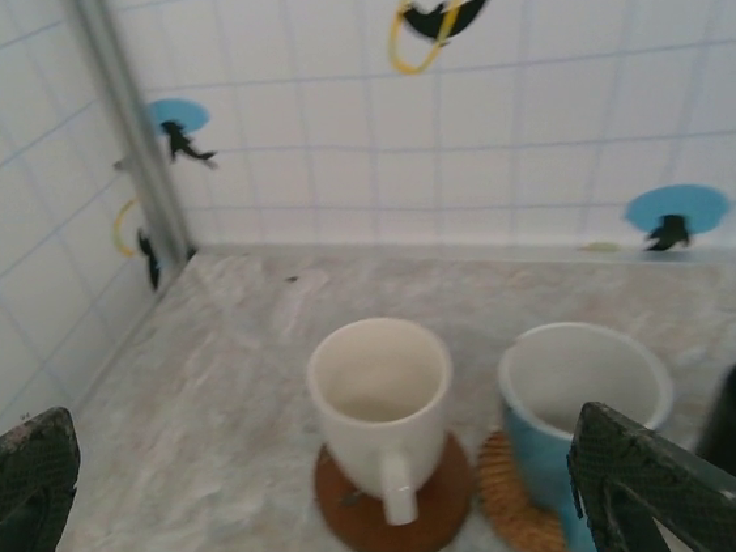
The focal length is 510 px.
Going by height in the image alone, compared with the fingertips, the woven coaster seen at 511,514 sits lower.
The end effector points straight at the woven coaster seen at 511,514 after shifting 12.2 cm right and 22.0 cm down.
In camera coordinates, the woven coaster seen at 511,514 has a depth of 32.3 cm.
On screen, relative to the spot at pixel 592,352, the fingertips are lower.
